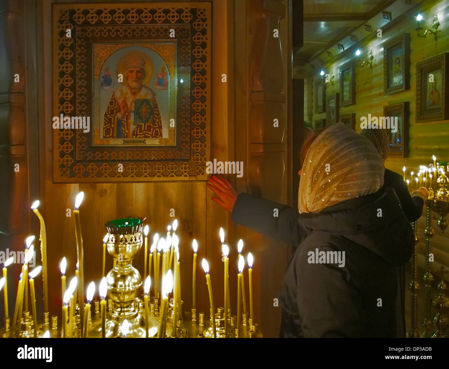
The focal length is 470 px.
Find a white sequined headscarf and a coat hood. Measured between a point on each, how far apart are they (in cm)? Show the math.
White sequined headscarf: at (338, 170), depth: about 129.2 cm
Coat hood: at (368, 225), depth: about 126.9 cm
Offset across the image: about 17.0 cm
Depth offset = 129.2 - 126.9 = 2.3 cm
Straight-line distance = sqrt(offset across the image^2 + depth offset^2) = sqrt(17.0^2 + 2.3^2) = 17.2 cm
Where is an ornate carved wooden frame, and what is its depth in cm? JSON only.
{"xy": [80, 84], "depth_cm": 171.5}
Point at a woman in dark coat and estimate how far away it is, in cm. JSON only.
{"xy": [338, 234], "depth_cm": 128.8}
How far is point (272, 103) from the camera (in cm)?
170.4
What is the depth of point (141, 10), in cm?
171.0
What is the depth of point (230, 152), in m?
1.776
